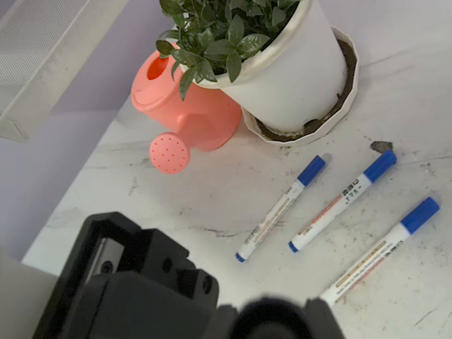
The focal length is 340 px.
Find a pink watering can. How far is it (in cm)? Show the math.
Pixel: (201, 118)
Endpoints: (131, 90), (216, 148)
Span in the image = sqrt((216 - 131)^2 + (148 - 90)^2) = 103 px
Physical span: about 12.6 cm
Depth = focal length * physical span / span in the image = 340 * 12.6 / 103 = 41.6 cm
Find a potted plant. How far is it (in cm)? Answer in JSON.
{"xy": [252, 44], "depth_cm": 27.4}
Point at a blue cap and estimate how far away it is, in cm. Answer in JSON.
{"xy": [388, 159], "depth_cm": 33.7}
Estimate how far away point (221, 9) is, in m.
0.33
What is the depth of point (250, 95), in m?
0.35
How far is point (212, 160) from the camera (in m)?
0.48
